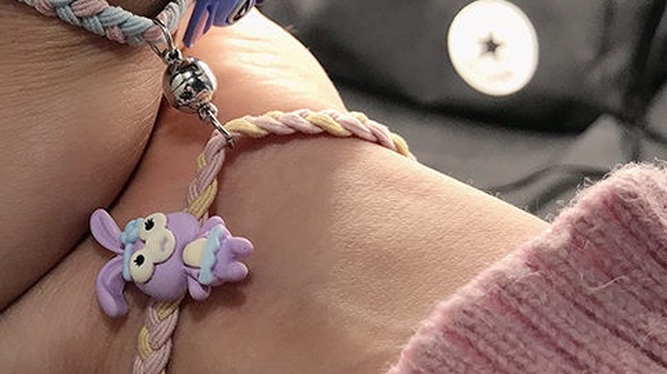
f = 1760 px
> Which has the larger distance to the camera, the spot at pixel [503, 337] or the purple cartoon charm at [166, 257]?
The purple cartoon charm at [166, 257]
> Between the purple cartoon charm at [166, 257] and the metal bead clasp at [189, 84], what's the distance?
3.0cm
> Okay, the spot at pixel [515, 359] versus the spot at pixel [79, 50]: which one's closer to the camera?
The spot at pixel [515, 359]
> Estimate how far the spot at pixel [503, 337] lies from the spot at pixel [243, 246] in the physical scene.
4.8cm
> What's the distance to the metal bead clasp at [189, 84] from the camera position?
28.7cm
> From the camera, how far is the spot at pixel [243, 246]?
27.0cm
